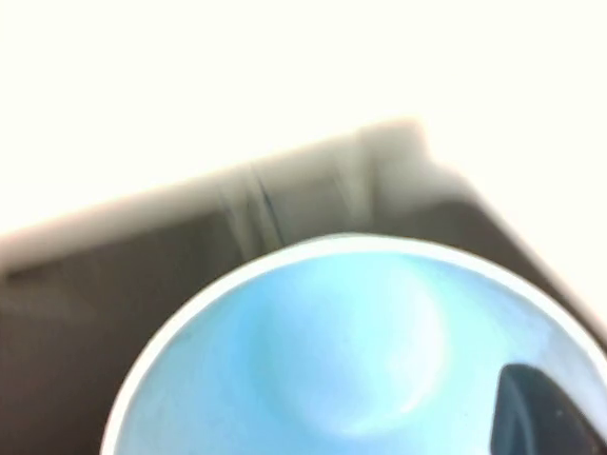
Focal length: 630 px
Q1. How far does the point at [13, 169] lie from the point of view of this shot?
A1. 0.769 meters

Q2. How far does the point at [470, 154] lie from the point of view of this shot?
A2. 0.783 meters

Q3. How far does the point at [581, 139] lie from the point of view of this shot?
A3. 0.668 meters

